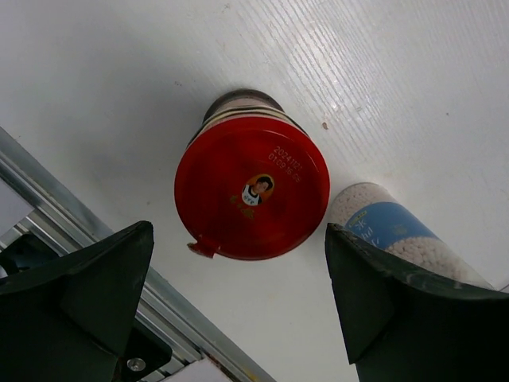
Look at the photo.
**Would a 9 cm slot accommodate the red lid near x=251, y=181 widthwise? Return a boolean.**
True

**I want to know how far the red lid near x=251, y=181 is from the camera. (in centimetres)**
12.7 cm.

